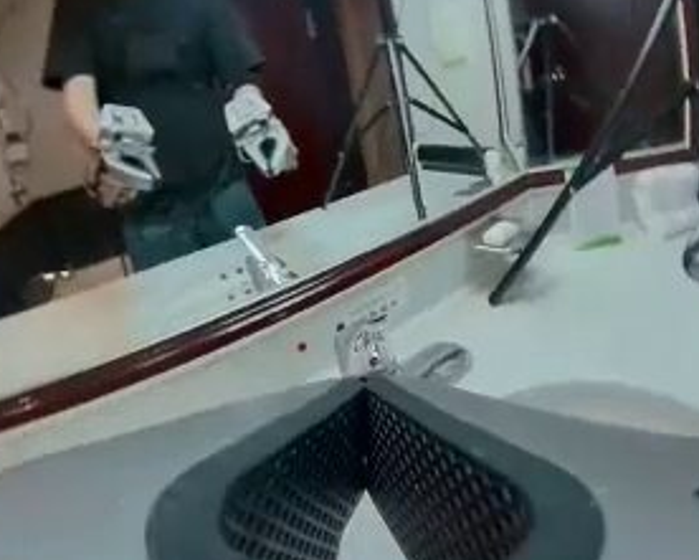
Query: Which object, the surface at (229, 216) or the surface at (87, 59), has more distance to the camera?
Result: The surface at (229, 216)
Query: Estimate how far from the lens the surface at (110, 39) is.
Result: About 69.3 cm
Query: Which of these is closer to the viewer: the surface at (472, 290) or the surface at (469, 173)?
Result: The surface at (472, 290)
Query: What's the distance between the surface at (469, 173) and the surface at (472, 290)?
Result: About 55.7 cm
